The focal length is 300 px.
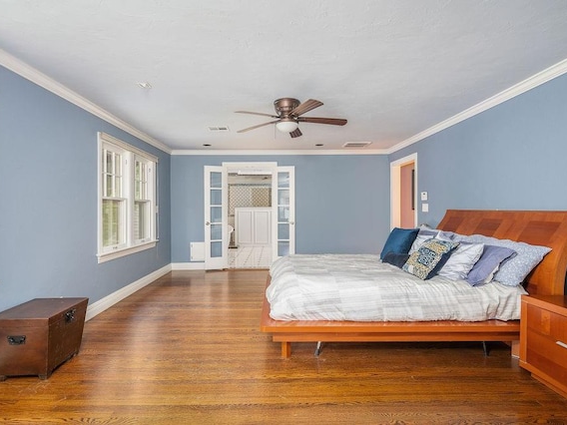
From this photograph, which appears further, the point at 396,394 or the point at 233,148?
the point at 233,148

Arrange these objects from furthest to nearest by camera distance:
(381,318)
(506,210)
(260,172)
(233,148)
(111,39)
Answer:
(260,172) → (233,148) → (506,210) → (381,318) → (111,39)

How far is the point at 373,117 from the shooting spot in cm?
383

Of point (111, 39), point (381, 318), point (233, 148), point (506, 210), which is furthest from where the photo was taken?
point (233, 148)

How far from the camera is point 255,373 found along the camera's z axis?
7.25 ft

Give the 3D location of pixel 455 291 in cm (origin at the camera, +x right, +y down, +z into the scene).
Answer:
(136, 63, 241)

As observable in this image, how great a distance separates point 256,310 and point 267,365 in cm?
124

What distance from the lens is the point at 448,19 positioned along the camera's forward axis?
185cm

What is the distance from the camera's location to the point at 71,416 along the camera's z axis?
1.74 meters

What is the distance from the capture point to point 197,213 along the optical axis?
585cm

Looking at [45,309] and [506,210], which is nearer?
[45,309]

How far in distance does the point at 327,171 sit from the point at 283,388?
4.48m

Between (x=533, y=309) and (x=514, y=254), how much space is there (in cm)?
55

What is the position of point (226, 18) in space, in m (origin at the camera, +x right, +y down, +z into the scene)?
(-0.35, -1.17, 1.80)

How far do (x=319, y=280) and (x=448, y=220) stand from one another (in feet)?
7.34

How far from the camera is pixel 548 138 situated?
8.56ft

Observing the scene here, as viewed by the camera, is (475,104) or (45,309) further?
(475,104)

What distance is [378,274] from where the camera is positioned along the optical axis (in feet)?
8.87

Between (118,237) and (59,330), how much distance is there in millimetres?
2115

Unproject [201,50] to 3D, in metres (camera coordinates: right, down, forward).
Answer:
(-0.60, -1.17, 2.15)

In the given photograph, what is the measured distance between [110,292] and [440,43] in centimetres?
421

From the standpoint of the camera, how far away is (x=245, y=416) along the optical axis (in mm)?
1763

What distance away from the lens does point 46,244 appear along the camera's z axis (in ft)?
8.58
